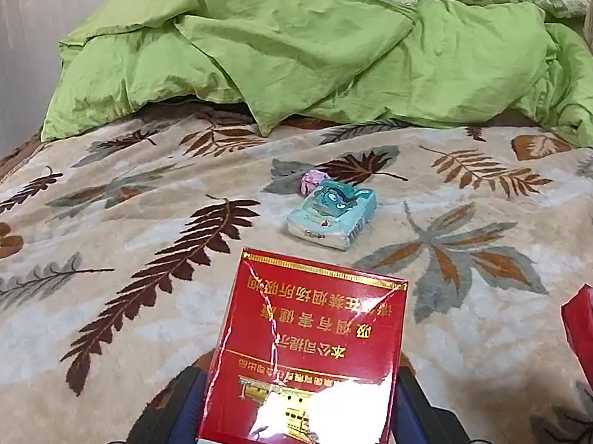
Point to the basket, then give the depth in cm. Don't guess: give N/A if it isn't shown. N/A
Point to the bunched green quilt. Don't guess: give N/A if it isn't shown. (300,48)
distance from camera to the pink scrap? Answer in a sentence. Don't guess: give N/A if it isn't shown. It's about 36.5 centimetres away.
